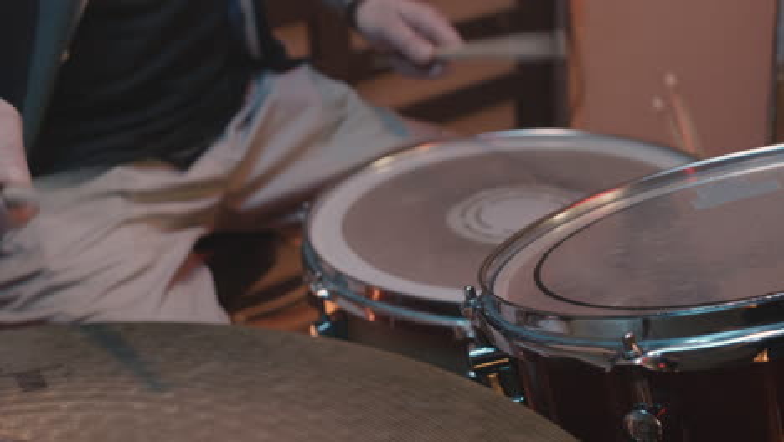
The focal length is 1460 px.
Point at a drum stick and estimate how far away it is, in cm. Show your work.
Location: (508, 47)
Edges: (436, 52), (563, 44)
Span in pixels = √((563 - 436)² + (52 - 44)²) = 127 px
Actual span ≈ 13.5 cm
Depth = focal length · actual span / span in pixels = 1460 · 13.5 / 127 = 155.2 cm
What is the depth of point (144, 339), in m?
1.170
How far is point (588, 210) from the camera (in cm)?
121.8
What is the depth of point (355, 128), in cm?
165.5
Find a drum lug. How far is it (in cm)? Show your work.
Location: (325, 312)
Edges: (314, 275), (334, 337)
Span in pixels = √((334 - 314)² + (337 - 275)²) = 65 px
Actual span ≈ 5.9 cm
Depth = focal length · actual span / span in pixels = 1460 · 5.9 / 65 = 132.5 cm
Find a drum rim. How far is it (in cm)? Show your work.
Location: (402, 298)
Edges: (312, 292), (670, 148)
Span in pixels = √((670 - 312)² + (292 - 148)²) = 386 px
Actual span ≈ 33.5 cm
Depth = focal length · actual span / span in pixels = 1460 · 33.5 / 386 = 126.7 cm
